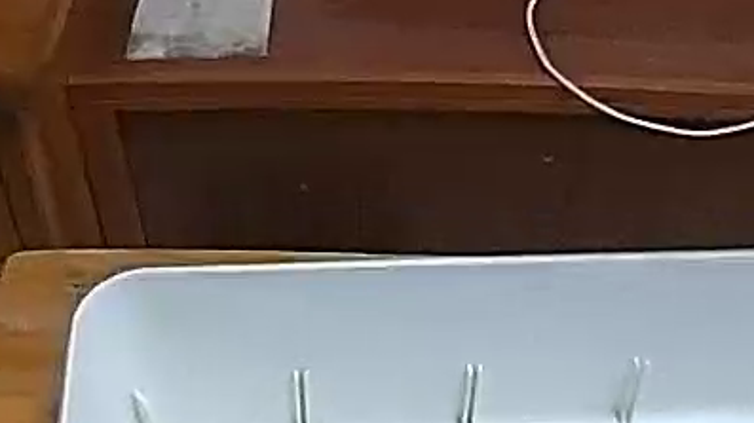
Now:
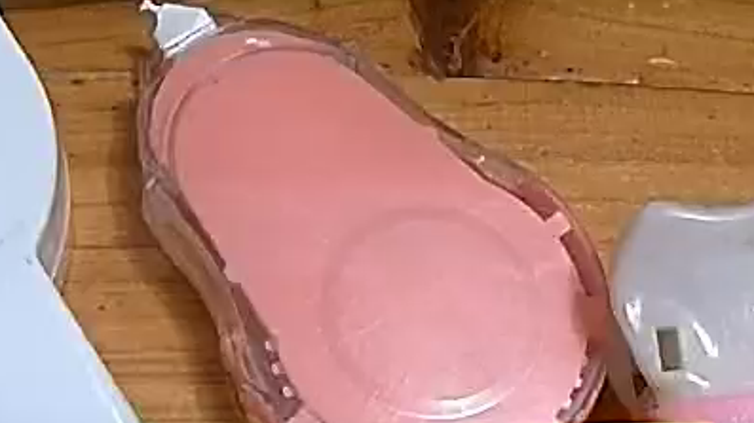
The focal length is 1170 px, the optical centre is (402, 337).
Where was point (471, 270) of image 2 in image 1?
out of view
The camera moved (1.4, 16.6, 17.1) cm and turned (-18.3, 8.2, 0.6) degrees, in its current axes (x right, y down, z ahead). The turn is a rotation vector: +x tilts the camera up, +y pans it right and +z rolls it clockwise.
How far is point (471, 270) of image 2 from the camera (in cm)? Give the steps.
Same point in image 1: out of view, so can't triangulate
Depth by eye ≈ 14.4 cm
